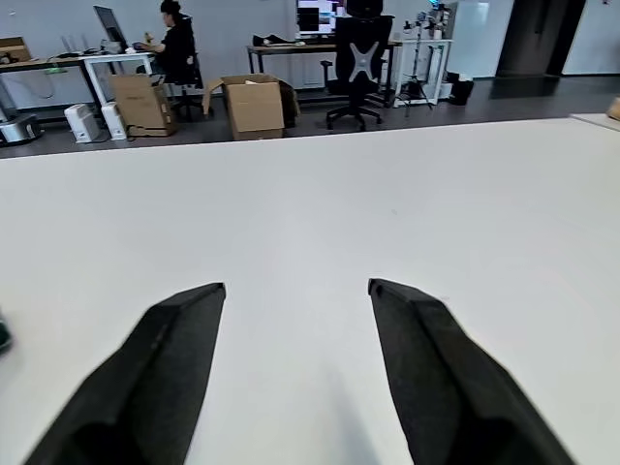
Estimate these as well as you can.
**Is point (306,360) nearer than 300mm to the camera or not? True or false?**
True

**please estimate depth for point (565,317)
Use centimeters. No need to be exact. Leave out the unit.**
17

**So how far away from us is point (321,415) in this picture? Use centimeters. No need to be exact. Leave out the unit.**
13

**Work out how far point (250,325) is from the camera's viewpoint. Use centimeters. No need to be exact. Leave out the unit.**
17

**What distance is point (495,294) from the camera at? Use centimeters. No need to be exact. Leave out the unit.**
19

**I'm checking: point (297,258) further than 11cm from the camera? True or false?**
True

